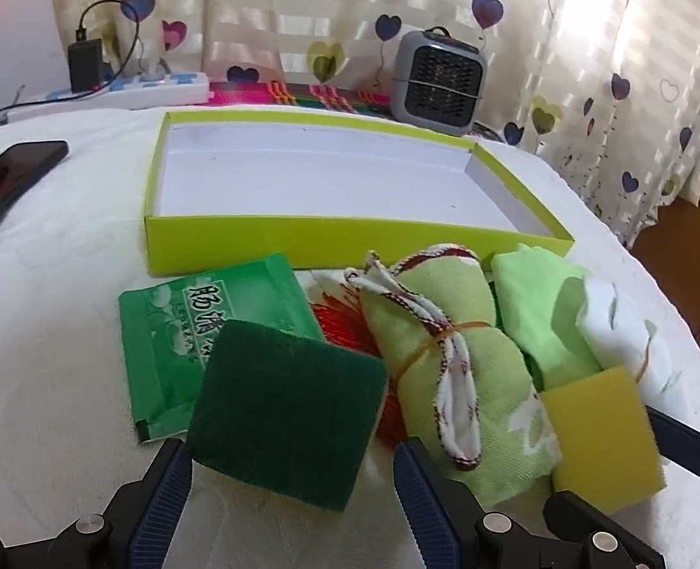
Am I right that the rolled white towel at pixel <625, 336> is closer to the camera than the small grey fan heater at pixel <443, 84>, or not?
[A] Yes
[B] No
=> A
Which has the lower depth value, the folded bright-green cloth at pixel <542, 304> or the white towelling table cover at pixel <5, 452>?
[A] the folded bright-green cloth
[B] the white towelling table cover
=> B
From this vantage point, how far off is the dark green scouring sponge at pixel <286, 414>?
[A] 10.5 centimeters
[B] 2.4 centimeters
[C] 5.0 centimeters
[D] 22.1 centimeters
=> A
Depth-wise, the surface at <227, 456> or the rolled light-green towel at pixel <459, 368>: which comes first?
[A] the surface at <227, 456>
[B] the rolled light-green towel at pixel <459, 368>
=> A
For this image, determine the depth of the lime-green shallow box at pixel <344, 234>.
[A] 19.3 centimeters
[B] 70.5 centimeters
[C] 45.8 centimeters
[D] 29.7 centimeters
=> A
